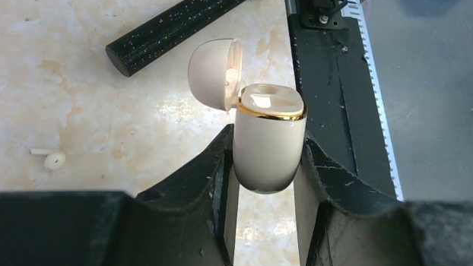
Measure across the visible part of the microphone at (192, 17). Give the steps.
Physical span ≈ 3.7 cm
Opposite edges: (182, 1), (200, 29)
Apparent span = √((200 - 182)² + (29 - 1)²) = 33 px
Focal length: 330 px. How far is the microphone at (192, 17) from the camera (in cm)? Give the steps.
Depth = focal length × physical span / apparent span = 330 × 3.7 / 33 = 37.0 cm
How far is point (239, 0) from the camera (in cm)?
41.1
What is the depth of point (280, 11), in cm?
46.4
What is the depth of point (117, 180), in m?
0.318
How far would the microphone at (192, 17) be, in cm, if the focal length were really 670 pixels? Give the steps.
Depth = focal length × physical span / apparent span = 670 × 3.7 / 33 = 75.1 cm
